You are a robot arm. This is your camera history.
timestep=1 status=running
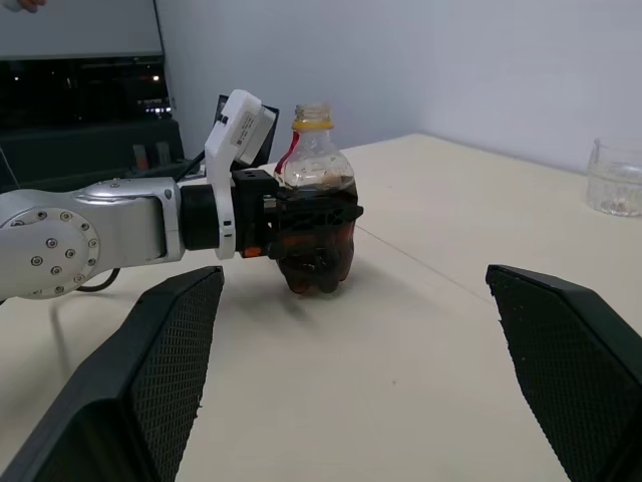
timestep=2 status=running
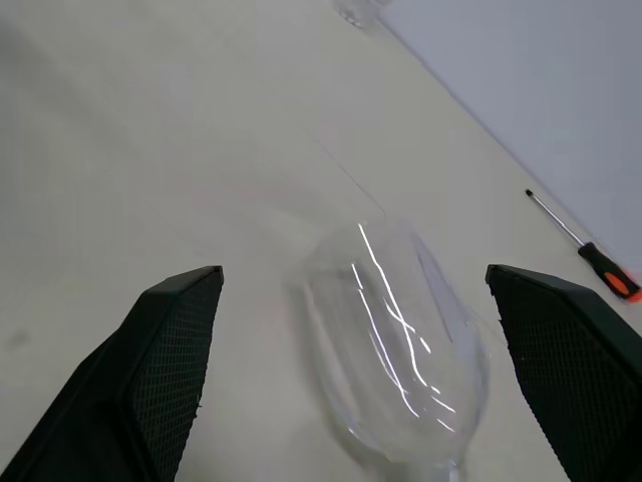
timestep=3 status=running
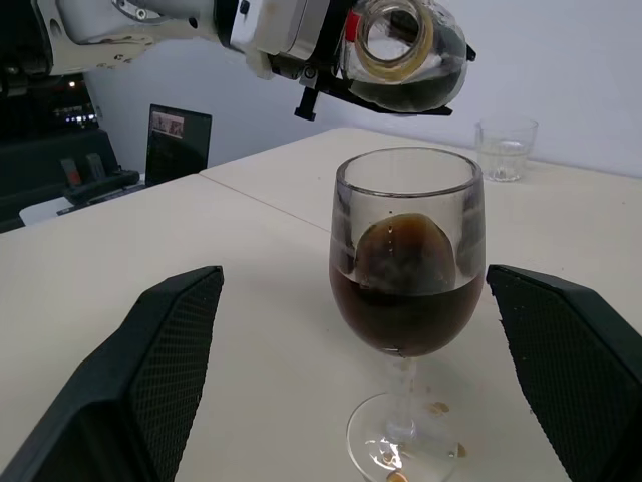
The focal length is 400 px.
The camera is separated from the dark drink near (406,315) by 164 mm.
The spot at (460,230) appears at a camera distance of 154 mm.
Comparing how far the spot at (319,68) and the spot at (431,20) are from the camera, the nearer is the spot at (431,20).
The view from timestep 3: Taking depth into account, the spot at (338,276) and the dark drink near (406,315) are 35 mm apart.
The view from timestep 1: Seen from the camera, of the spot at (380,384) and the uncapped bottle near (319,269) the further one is the uncapped bottle near (319,269).
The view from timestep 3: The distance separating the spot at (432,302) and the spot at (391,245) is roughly 30 mm.
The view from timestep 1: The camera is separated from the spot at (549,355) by 77 mm.
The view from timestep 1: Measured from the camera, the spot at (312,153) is 307 mm away.
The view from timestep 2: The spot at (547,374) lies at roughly 76 mm from the camera.
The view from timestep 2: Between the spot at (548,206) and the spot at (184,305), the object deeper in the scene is the spot at (548,206).
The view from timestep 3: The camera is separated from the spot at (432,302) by 162 mm.
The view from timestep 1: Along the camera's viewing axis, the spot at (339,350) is 279 mm out.
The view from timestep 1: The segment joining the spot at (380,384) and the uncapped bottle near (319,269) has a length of 103 mm.
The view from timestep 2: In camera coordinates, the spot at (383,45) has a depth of 567 mm.
